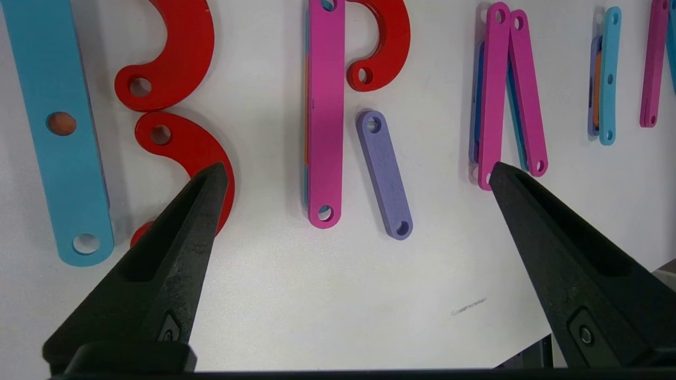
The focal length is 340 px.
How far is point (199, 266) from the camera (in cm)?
9.4
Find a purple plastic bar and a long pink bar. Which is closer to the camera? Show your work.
Purple plastic bar: at (374, 133), depth ≈ 20.6 cm
Long pink bar: at (519, 35), depth ≈ 24.4 cm
Compare the depths: 20.6 < 24.4
Closer: purple plastic bar
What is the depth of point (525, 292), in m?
0.306
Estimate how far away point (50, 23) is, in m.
0.128
